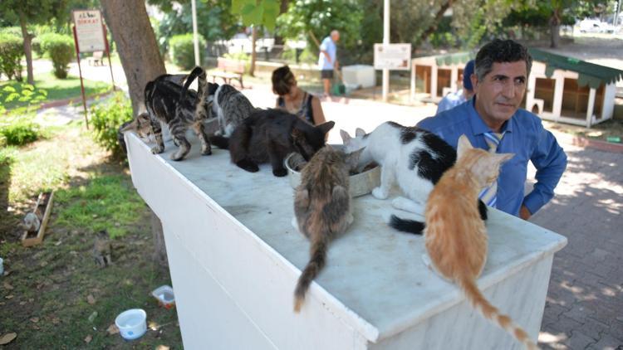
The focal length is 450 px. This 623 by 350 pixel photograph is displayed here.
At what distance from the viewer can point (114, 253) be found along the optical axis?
19.3ft

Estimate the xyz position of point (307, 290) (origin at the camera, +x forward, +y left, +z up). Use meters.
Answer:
(1.40, 0.01, -0.36)

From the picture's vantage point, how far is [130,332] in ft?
14.1

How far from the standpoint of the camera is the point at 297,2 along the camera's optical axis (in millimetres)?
16188

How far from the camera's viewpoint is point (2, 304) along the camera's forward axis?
16.0 feet

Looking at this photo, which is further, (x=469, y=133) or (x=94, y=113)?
(x=94, y=113)

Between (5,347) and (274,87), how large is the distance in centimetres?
371

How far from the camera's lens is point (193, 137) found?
3.27m

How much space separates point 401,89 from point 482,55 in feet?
42.8

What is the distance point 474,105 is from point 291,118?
1.18 meters

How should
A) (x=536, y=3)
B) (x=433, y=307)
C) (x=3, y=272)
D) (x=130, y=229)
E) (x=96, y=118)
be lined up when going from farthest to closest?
1. (x=536, y=3)
2. (x=96, y=118)
3. (x=130, y=229)
4. (x=3, y=272)
5. (x=433, y=307)

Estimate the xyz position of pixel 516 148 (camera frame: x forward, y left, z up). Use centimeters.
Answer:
(276, -126, 16)

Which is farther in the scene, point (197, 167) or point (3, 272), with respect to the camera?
point (3, 272)

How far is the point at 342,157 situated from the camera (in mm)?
1992

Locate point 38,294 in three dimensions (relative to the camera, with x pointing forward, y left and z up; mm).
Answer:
(5059, 3083, -1356)

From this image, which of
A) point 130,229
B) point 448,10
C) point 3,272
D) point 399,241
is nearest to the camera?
point 399,241

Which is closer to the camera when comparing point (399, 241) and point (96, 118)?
point (399, 241)

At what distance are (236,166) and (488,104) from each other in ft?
5.03

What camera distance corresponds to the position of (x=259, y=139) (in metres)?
2.53

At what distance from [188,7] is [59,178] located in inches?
707

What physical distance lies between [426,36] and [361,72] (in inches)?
222

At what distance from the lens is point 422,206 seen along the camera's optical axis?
6.14 ft

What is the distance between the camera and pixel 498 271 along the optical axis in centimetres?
147
